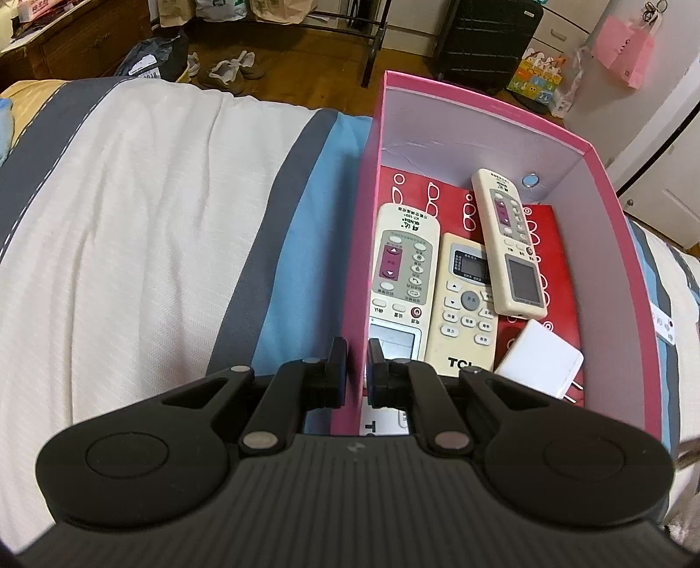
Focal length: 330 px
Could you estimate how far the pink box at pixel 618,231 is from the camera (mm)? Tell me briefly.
The depth of the pink box at pixel 618,231 is 199 mm.

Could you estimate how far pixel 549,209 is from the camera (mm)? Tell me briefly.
The depth of pixel 549,209 is 289 mm.

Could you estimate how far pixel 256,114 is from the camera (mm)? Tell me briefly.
The depth of pixel 256,114 is 326 mm.

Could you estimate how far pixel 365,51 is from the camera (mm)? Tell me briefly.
The depth of pixel 365,51 is 1221 mm.

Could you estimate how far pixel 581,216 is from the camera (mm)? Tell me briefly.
The depth of pixel 581,216 is 247 mm.

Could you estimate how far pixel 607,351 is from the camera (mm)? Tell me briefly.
The depth of pixel 607,351 is 197 mm.

